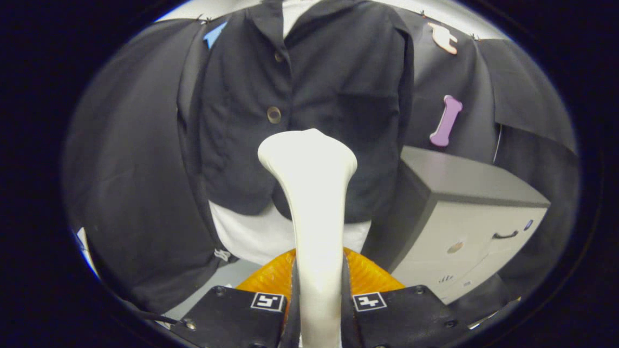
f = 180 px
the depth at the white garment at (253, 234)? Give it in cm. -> Around 29.9 centimetres.
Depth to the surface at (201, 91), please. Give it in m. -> The camera is 0.243 metres from the surface at (201, 91).
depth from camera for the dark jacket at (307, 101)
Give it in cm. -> Depth: 22.2 centimetres.
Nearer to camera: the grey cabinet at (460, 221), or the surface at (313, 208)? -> Closer: the surface at (313, 208)
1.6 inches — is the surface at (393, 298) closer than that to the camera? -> no
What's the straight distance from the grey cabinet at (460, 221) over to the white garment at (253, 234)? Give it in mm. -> I'd say 340 millimetres.
